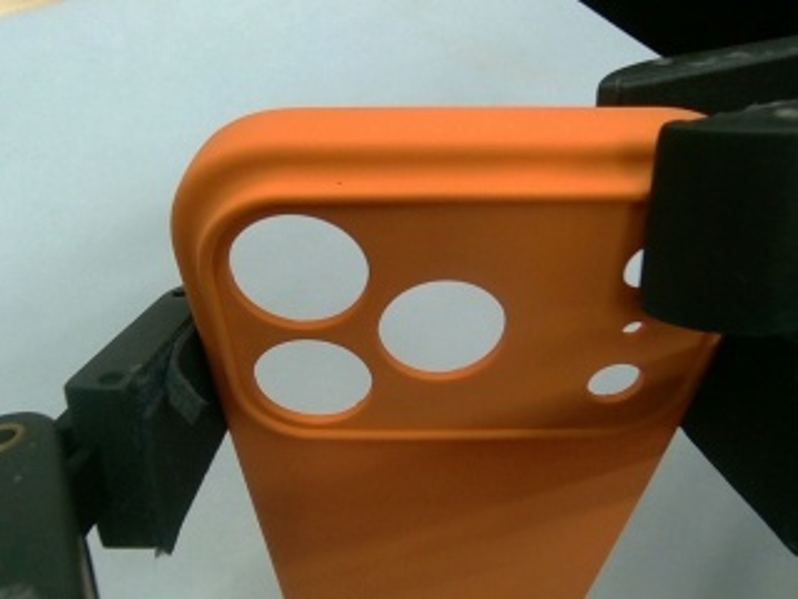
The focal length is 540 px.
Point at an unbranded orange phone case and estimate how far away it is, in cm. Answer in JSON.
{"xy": [455, 490], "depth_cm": 9.0}
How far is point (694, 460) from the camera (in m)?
0.232
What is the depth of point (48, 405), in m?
0.188
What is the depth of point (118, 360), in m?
0.071
